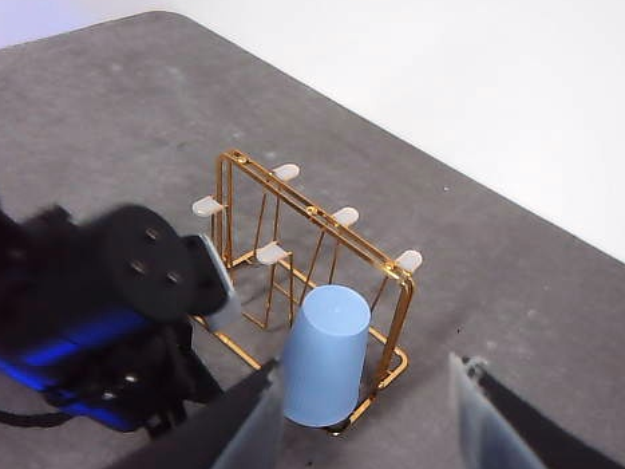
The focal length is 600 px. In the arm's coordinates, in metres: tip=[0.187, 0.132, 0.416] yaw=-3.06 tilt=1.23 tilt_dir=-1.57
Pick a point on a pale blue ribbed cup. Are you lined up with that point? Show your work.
Pale blue ribbed cup: at (323, 355)
Where the gripper would land if it went straight down: below the picture
Gap right in the picture ≈ 0.022 m
Gap up in the picture ≈ 0.222 m
Picture right, in the arm's axes = (cos(yaw), sin(yaw)) = (cos(-3.06), sin(-3.06)) = (-0.997, -0.082)
Picture up, in the arm's axes = (-sin(yaw), cos(yaw)) = (0.082, -0.997)
Move = gap right · picture right + gap up · picture up = 0.022 · (-0.997, -0.082) + 0.222 · (0.082, -0.997) = (-0.004, -0.223) m
New position = tip + move = (0.187, 0.132) + (-0.004, -0.223) = (0.183, -0.091) m
Length of the move = √((-0.004)² + (-0.223)²) = 0.223 m
Lined up (within 0.02 m)? 0.223 ≥ 0.02, so no
